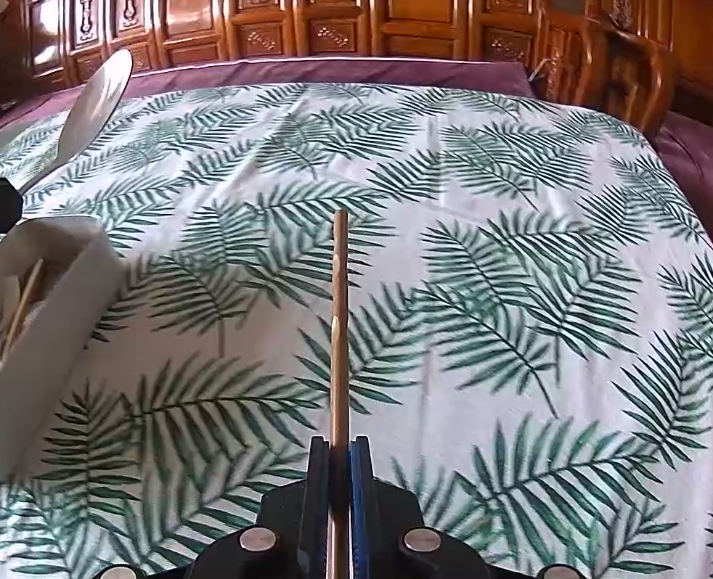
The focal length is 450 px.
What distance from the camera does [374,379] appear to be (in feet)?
0.846

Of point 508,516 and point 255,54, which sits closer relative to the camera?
point 508,516

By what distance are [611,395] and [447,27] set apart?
1.151m

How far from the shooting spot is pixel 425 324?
0.943ft

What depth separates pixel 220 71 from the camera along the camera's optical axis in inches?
44.33

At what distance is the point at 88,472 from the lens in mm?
212

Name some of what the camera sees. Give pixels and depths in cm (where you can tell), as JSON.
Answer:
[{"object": "wooden chopstick", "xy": [340, 318]}, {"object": "palm-leaf tablecloth", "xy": [487, 325], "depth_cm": 28.6}, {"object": "white utensil box", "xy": [51, 354], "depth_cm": 24.6}, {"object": "spoon", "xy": [95, 104], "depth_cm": 14.1}]

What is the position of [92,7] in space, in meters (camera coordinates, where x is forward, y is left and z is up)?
(1.191, 0.936, 1.079)

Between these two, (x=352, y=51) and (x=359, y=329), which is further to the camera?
(x=352, y=51)

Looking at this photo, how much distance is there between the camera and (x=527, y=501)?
0.657 feet

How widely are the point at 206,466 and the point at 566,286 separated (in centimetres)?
27.5

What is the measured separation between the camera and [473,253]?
0.337 metres

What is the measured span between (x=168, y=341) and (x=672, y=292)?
394mm

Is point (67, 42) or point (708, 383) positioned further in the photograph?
point (67, 42)

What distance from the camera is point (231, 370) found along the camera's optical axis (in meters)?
0.265

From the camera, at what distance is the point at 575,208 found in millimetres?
388

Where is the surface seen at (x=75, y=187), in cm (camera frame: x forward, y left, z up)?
(46.4, 34.2, 13.6)

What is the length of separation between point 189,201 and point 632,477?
42.4 centimetres
